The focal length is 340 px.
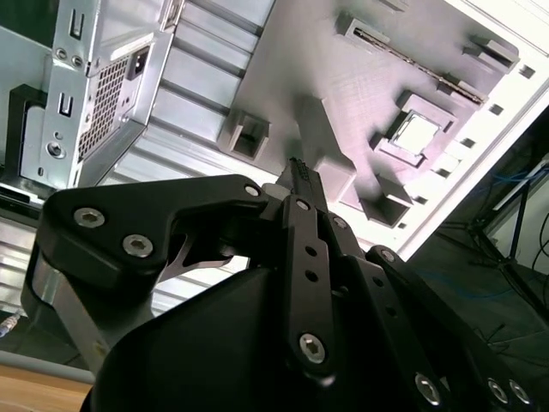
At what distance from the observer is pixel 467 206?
4.666ft

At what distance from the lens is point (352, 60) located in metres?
0.307

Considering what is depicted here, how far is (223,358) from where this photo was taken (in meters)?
0.064

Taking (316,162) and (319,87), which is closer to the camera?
(316,162)

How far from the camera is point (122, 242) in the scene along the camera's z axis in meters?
0.075

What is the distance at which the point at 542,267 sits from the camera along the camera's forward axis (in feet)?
4.786

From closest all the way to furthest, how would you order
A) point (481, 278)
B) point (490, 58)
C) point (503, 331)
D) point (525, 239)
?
point (490, 58) → point (525, 239) → point (481, 278) → point (503, 331)

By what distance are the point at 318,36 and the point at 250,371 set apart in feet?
0.972

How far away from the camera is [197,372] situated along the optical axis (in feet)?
0.194

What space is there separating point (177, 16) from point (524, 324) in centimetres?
235.5

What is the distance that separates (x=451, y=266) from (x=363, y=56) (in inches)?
62.33

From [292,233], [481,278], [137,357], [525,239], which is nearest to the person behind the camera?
[137,357]

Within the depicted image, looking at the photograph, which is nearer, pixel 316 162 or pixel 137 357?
pixel 137 357

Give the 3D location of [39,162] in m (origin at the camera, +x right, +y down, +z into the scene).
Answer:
(-0.123, -0.021, 0.177)

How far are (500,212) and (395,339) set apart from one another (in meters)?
1.502

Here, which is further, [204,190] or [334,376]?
[204,190]

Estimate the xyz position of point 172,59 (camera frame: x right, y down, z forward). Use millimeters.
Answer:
(-93, -132, 311)

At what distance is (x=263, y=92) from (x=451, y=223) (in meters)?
1.379

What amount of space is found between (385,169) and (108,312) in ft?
1.121

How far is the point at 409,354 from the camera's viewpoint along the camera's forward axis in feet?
0.245

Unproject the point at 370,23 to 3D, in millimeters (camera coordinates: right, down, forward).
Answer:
(83, -155, 290)

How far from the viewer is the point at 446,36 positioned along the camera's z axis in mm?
296

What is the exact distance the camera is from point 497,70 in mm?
307
